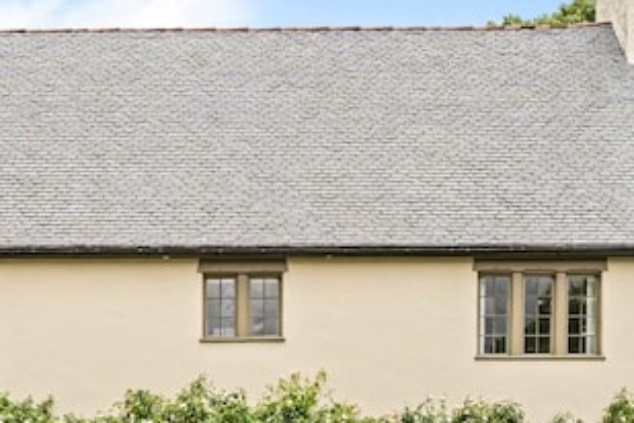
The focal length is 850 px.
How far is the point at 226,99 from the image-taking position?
15771 mm

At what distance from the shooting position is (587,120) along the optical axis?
15.7m

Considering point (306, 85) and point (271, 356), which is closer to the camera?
point (271, 356)

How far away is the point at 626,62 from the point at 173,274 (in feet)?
31.3

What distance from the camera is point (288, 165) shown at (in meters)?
14.6

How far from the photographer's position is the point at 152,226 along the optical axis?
523 inches

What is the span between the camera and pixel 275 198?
14.0 meters

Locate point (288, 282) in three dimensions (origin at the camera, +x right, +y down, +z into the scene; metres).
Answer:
(-0.46, 1.11, 13.30)

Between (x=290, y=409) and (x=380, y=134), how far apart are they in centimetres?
529

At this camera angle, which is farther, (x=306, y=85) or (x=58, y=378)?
(x=306, y=85)

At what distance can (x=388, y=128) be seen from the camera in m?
15.4

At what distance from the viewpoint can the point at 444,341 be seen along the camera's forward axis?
44.1ft

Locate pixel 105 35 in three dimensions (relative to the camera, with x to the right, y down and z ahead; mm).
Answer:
(-4282, -3543, 17130)

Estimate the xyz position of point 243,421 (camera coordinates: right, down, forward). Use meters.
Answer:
(-1.09, 3.08, 12.34)

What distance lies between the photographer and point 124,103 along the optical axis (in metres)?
15.5

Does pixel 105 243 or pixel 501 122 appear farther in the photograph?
pixel 501 122

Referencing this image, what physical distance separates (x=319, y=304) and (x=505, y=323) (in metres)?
2.95

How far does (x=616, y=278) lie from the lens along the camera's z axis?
45.0 feet

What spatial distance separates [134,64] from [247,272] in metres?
5.50

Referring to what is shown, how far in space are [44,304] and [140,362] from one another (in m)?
1.76

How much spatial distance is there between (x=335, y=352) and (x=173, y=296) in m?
2.67
